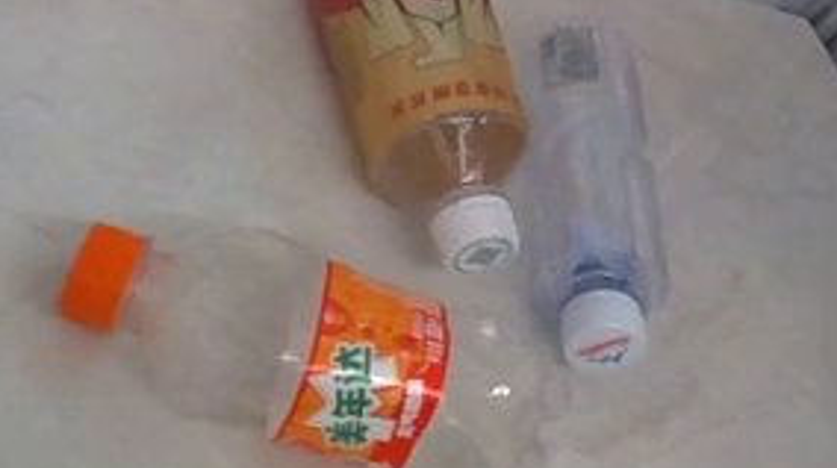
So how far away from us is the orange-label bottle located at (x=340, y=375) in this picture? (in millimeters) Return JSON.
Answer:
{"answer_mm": 332}
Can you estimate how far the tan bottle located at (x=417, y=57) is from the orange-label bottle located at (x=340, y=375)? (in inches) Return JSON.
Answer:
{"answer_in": 5.9}
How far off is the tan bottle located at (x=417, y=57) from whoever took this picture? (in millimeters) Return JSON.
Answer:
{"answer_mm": 440}
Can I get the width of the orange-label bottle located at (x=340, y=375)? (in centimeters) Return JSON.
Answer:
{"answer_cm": 4.3}
